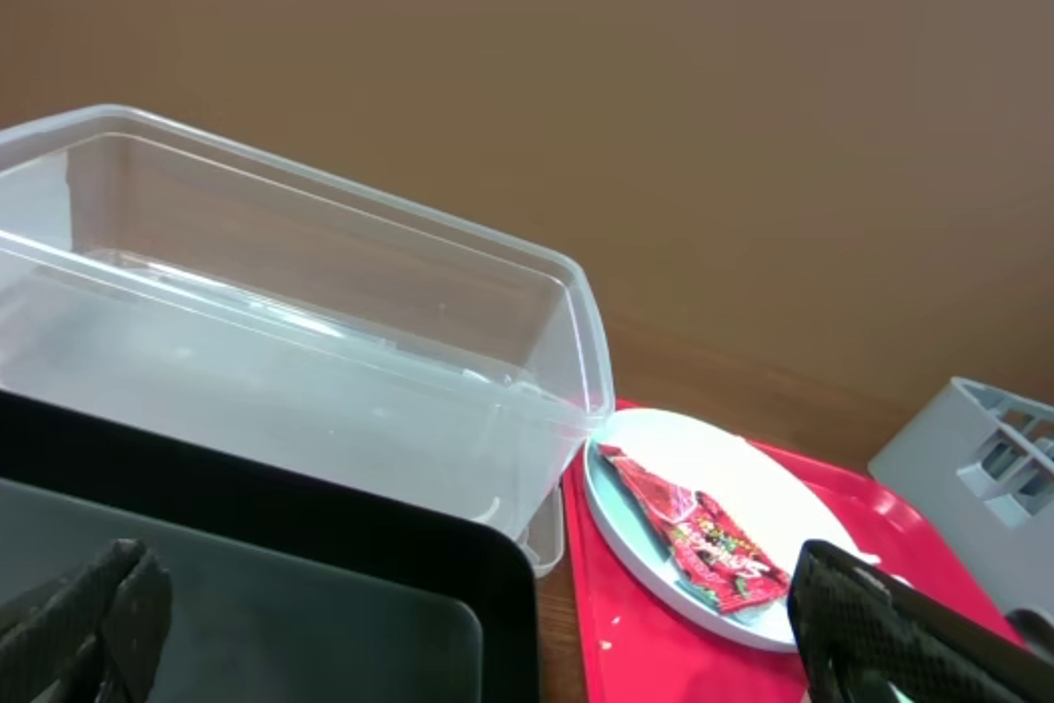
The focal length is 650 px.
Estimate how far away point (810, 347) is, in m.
0.68
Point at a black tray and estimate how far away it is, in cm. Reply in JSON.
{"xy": [355, 599], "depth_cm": 28.1}
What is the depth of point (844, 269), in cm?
63.3
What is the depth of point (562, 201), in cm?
59.4
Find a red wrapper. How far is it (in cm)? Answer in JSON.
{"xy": [740, 581], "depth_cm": 33.0}
